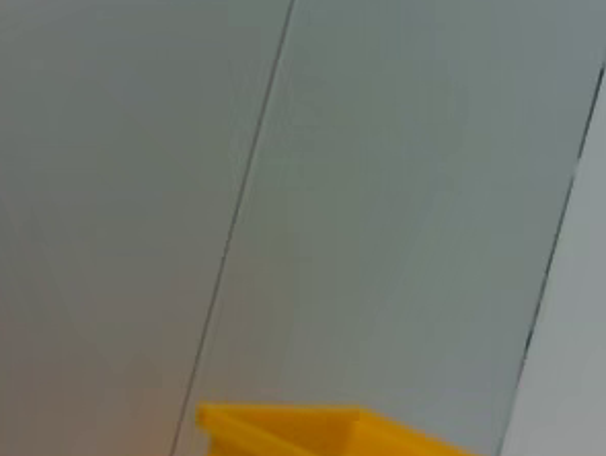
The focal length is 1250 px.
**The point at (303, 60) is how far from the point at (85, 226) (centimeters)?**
about 17.2 cm

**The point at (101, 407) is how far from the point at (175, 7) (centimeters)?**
about 20.0 cm

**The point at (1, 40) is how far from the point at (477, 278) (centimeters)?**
about 48.6 cm

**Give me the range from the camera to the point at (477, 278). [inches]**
about 35.9 in

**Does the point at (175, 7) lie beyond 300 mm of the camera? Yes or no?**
yes

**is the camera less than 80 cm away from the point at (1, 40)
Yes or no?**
yes

